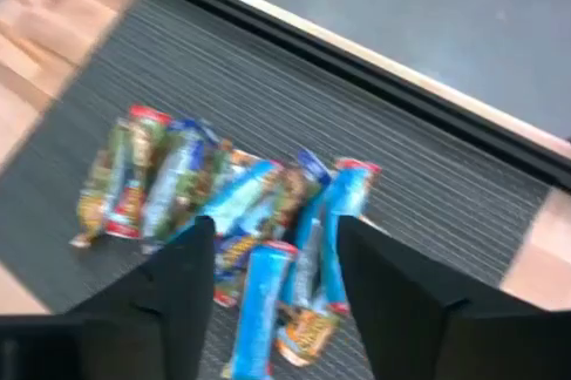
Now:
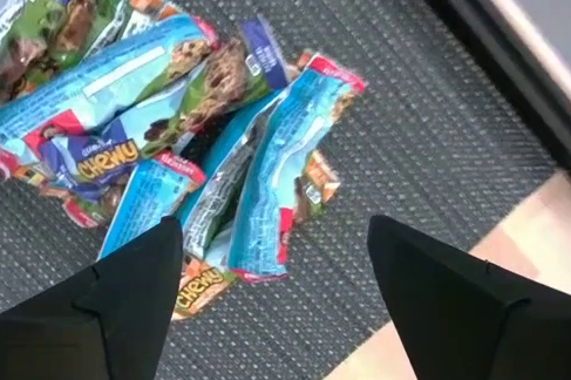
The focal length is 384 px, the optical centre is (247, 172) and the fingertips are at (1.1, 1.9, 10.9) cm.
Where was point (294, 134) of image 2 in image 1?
[342, 207]
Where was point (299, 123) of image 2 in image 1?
[345, 199]
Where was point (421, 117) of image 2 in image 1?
[434, 180]
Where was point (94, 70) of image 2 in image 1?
[219, 202]
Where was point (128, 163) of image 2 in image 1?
[249, 249]
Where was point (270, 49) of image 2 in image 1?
[315, 163]
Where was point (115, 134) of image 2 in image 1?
[237, 232]
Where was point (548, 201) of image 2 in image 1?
[557, 212]
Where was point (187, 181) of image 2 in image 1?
[286, 254]
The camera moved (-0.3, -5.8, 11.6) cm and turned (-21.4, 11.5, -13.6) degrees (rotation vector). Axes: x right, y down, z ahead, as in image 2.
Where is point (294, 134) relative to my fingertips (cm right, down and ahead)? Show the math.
In image 1: (342, 207)
Lens distortion: small
Corrected for the turn = (342, 207) rotated by (21.4, -11.5, 13.6) degrees = (271, 75)
Parallax in y = 75 - 134 = -59 px
Pixels from centre = 75 - 172 = -97 px
Depth = (focal length · move down - pixels from centre · move ahead) / parallax = (384 · (-5.8) - (-97) · 11.6) / (-59) = (-2227.2 - (-1125.2)) / (-59) = -1102 / (-59) = 18.7 cm
Right of the camera = (x - centre x) · depth / focal length = (294 - 247) · 18.7 / 384 = 2.3 cm
Down from the camera = (y - centre y) · depth / focal length = (134 - 172) · 18.7 / 384 = -1.9 cm
Offset = (right, down, depth) - fingertips = (2.3, -1.9, 18.7) - (1.1, 1.9, 10.9) = (1.2, -3.8, 7.8) cm
Would closing now pinch that exact spot? no
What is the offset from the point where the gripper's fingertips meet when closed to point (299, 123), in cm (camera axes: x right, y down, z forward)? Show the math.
In image 1: (345, 199)
Lens distortion: small
Corrected for the turn = (345, 199) rotated by (21.4, -11.5, 13.6) degrees = (276, 68)
Parallax in y = 68 - 123 = -55 px
Pixels from centre = 68 - 172 = -104 px
Depth = (focal length · move down - pixels from centre · move ahead) / parallax = (384 · (-5.8) - (-104) · 11.6) / (-55) = (-2227.2 - (-1206.4)) / (-55) = -1020.8 / (-55) = 18.6 cm
Right of the camera = (x - centre x) · depth / focal length = (299 - 247) · 18.6 / 384 = 2.5 cm
Down from the camera = (y - centre y) · depth / focal length = (123 - 172) · 18.6 / 384 = -2.4 cm
Offset = (right, down, depth) - fingertips = (2.5, -2.4, 18.6) - (1.1, 1.9, 10.9) = (1.4, -4.3, 7.7) cm
Would closing now pinch that exact spot? no
